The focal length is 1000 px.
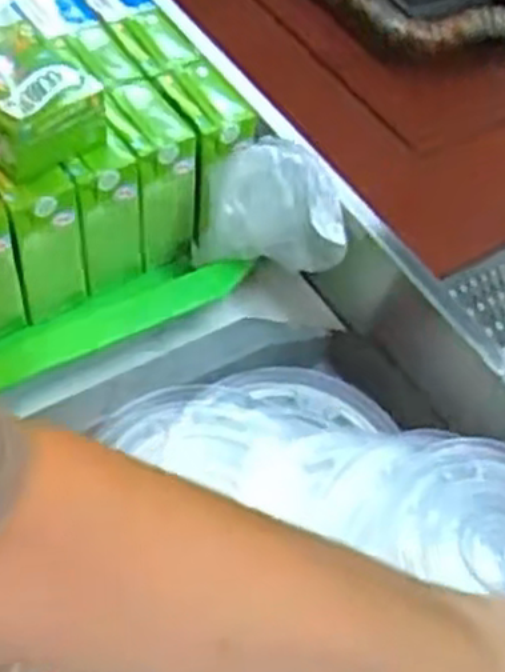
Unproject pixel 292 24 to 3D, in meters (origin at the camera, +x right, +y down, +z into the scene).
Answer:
(0.077, -0.599, 1.892)

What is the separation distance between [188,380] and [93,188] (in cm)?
12.5

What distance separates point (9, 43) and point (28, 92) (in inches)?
1.88

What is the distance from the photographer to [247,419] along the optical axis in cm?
58.0

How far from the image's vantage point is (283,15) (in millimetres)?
1900

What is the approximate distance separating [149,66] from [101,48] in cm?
3.6

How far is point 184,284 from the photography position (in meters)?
0.61

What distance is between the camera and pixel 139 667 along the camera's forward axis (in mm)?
319

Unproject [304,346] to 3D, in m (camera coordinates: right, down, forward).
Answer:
(0.031, 0.005, 0.599)

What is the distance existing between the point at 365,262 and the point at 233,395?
4.54 inches

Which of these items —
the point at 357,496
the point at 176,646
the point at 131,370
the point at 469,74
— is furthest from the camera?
the point at 469,74

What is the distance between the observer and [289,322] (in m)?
0.61

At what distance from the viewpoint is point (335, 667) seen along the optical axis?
328 mm

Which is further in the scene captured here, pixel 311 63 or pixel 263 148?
pixel 311 63

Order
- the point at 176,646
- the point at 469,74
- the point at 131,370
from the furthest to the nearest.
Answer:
the point at 469,74, the point at 131,370, the point at 176,646

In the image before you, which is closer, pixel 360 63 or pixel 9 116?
pixel 9 116

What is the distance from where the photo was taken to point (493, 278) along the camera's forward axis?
1628 mm

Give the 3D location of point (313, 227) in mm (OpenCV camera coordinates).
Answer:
(37, -67, 606)

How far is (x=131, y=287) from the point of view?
0.59m

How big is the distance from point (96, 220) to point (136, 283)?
0.153 feet

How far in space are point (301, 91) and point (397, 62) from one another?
8.05 inches

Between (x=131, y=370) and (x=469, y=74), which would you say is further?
(x=469, y=74)

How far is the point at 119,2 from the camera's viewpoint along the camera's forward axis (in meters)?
0.68
